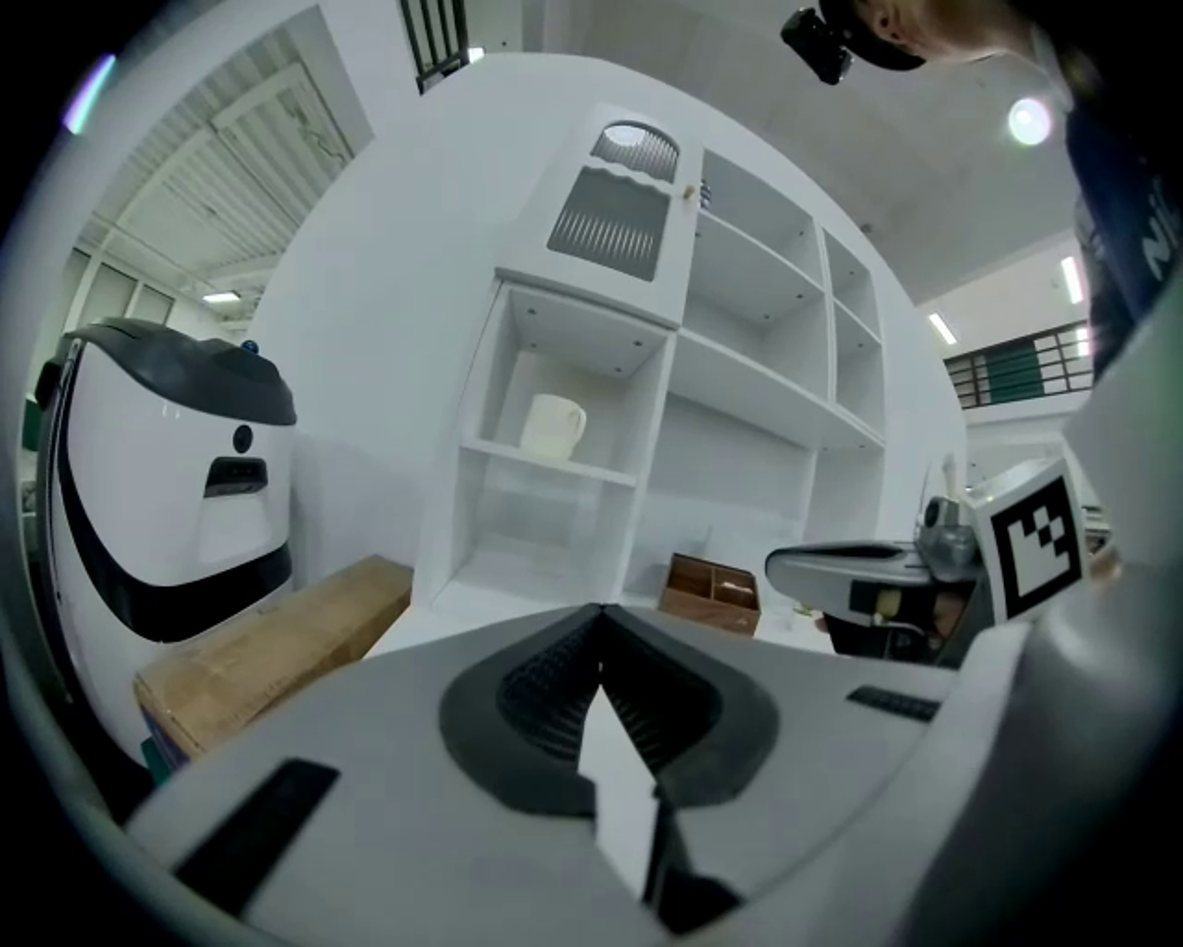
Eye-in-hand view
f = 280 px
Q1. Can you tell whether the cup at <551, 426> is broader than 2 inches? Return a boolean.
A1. True

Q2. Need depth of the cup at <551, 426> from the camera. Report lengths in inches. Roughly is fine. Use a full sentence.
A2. The distance between the camera and the cup at <551, 426> comes out to 16 inches.

